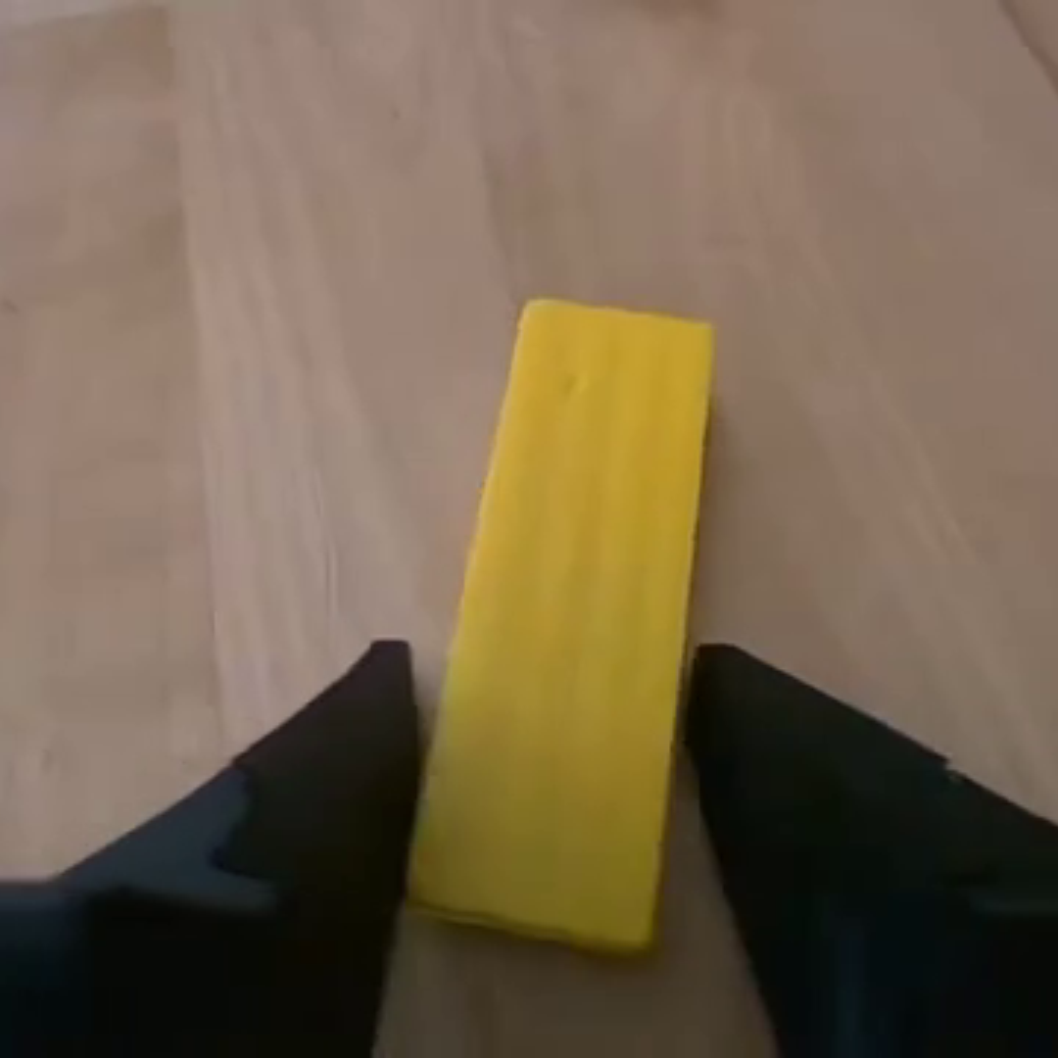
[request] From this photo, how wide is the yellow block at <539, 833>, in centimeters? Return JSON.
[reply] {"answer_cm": 2.2}
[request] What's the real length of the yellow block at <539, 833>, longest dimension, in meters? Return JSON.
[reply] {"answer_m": 0.067}
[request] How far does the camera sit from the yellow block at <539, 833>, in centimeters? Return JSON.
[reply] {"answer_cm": 8.7}
